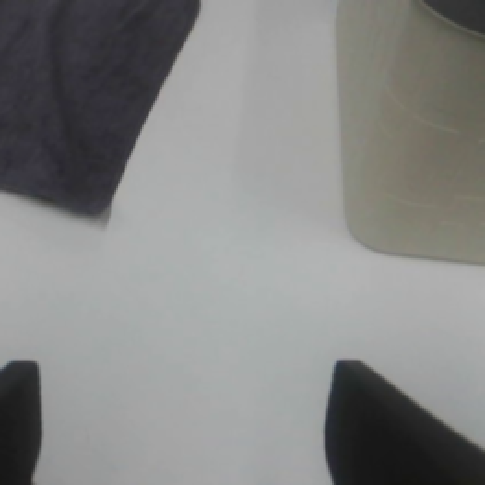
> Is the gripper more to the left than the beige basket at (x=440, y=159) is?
yes
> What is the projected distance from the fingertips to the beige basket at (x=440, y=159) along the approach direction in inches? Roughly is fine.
about 9 inches
